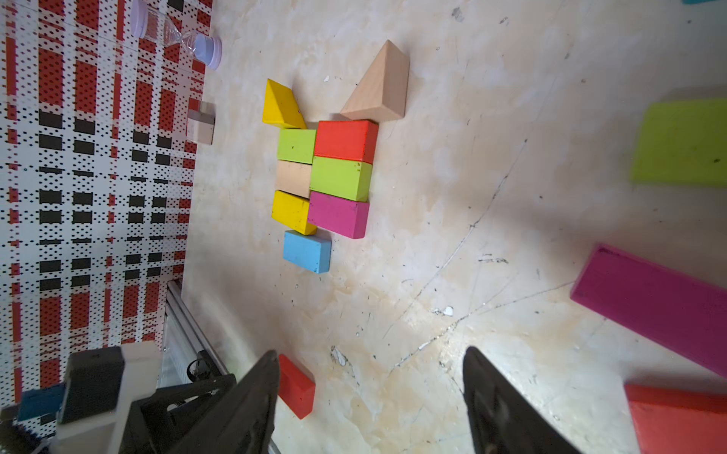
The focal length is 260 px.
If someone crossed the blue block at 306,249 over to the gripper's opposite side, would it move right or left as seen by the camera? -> right
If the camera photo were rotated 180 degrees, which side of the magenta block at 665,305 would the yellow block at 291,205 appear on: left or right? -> right
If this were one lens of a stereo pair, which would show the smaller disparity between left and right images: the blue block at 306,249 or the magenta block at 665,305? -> the blue block
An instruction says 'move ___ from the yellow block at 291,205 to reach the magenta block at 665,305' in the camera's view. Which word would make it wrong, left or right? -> left
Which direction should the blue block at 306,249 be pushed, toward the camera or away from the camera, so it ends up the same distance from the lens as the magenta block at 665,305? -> toward the camera
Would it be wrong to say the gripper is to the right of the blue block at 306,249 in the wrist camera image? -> no
